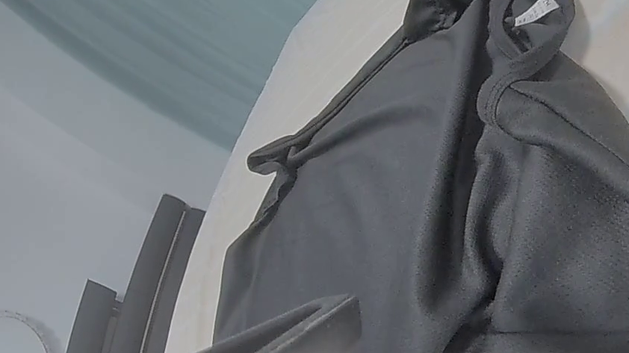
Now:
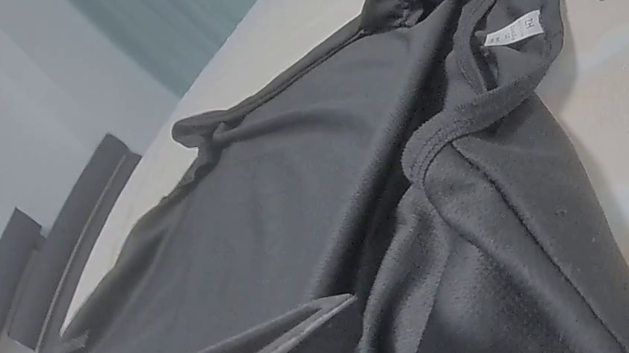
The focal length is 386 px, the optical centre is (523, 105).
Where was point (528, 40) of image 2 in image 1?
[548, 15]
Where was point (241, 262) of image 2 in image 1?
[343, 243]
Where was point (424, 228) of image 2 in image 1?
[497, 161]
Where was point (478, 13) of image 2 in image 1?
[504, 4]
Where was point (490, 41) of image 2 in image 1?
[518, 22]
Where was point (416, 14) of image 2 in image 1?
[451, 16]
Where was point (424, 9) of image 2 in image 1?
[458, 10]
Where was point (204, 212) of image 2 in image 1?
[294, 220]
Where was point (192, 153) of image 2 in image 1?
[269, 179]
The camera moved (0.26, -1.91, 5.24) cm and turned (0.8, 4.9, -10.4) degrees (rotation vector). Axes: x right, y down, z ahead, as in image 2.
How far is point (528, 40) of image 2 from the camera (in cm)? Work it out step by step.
Same point in image 1: (548, 15)
Lens distortion: small
Corrected for the turn = (548, 15) rotated by (-0.8, -4.9, 10.4) degrees = (530, 24)
Disparity in y = 24 − 40 = -16 px
Pixels from centre = 24 − 105 = -81 px
Depth = (focal length × move down − pixels from centre × move ahead) / disparity = (386 × (-1.91) − (-81) × 5.24) / (-16) = (-737.26 − (-424.44)) / (-16) = -312.82 / (-16) = 19.6 cm
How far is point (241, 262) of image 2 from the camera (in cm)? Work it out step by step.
Same point in image 1: (343, 243)
Lens distortion: too large to triangulate
Depth by eye ≈ 20.0 cm
